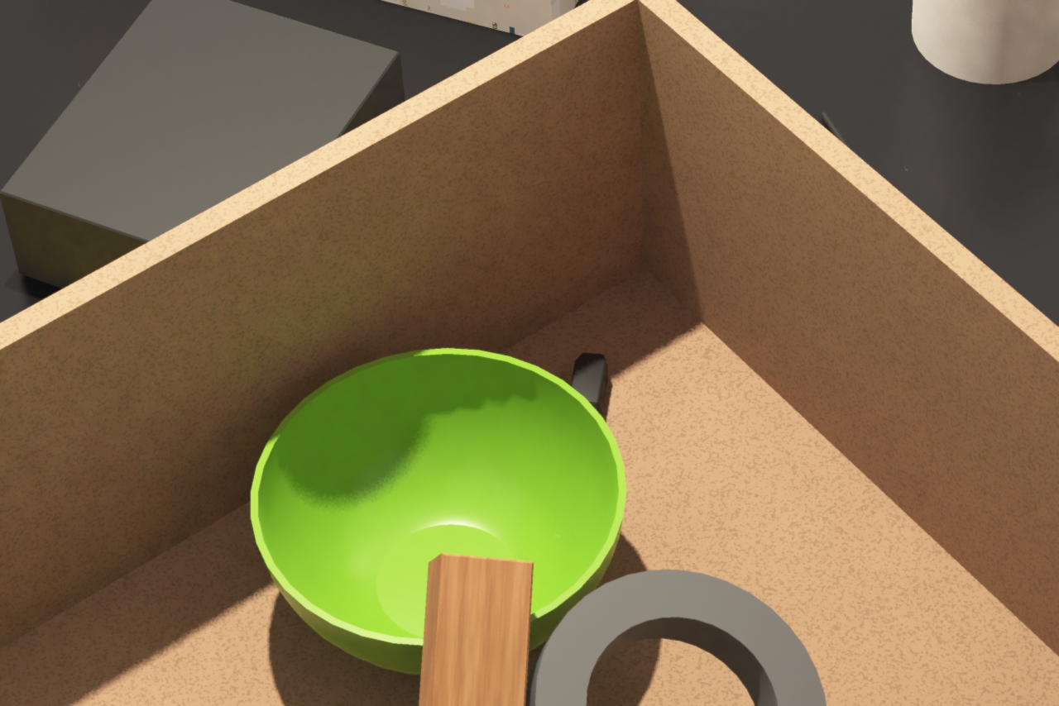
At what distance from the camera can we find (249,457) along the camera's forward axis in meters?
1.32

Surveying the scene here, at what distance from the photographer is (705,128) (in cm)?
129.9

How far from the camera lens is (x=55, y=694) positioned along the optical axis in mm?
1280

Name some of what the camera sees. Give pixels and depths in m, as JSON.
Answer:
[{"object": "bowl", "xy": [432, 490], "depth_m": 1.328}]

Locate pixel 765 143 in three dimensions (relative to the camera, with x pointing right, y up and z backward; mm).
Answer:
(96, 85, -1261)

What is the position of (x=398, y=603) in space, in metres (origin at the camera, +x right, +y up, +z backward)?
(-0.055, -0.105, -1.297)

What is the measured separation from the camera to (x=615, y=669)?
127.5cm

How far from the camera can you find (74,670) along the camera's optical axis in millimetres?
1287

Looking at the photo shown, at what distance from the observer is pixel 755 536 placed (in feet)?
4.32

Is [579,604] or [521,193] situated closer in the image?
[579,604]

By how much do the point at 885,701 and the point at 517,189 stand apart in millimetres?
265

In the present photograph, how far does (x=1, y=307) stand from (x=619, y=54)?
0.32 meters

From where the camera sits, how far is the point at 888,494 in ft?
4.35

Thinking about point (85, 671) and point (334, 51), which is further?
point (334, 51)

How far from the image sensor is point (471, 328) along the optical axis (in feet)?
4.47

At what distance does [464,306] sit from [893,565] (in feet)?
0.71

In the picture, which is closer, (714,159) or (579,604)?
(579,604)

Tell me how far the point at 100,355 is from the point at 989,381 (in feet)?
1.14
